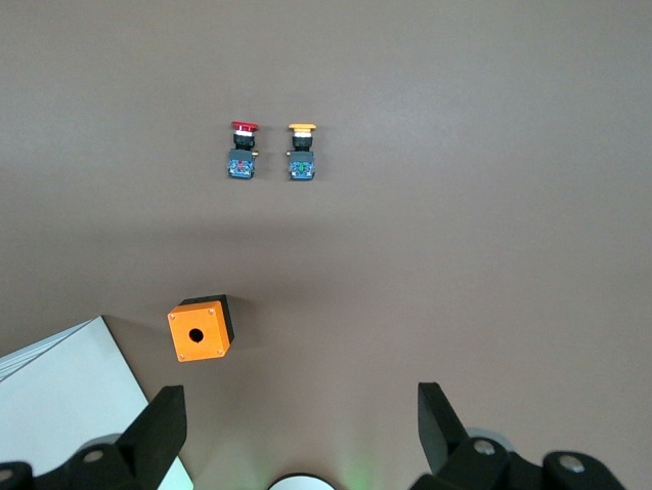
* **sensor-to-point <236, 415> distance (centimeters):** 68
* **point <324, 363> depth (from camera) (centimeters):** 65
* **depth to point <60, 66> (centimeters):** 57
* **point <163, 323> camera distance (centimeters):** 64
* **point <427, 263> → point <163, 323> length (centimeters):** 44
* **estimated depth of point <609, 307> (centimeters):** 62
